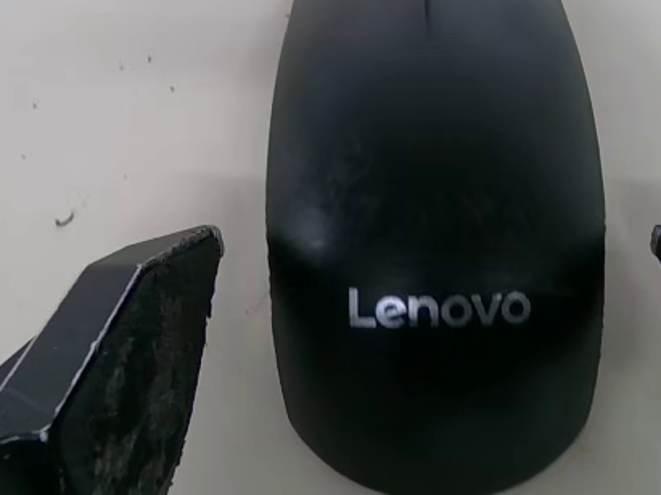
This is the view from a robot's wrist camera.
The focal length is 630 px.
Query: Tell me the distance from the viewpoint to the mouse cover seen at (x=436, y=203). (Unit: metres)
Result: The camera sees the mouse cover seen at (x=436, y=203) at a depth of 0.089 m.
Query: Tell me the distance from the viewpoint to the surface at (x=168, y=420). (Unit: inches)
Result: The surface at (x=168, y=420) appears at a camera distance of 3.1 in.
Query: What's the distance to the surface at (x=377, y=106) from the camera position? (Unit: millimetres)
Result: The surface at (x=377, y=106) is at a depth of 99 mm.
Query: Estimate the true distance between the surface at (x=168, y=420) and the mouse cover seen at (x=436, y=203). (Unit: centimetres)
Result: A string stretched from the surface at (x=168, y=420) to the mouse cover seen at (x=436, y=203) would measure 4.5 cm.
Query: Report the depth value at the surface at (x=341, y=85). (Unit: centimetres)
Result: The camera is separated from the surface at (x=341, y=85) by 10.3 cm.
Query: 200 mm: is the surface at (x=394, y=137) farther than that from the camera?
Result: No.
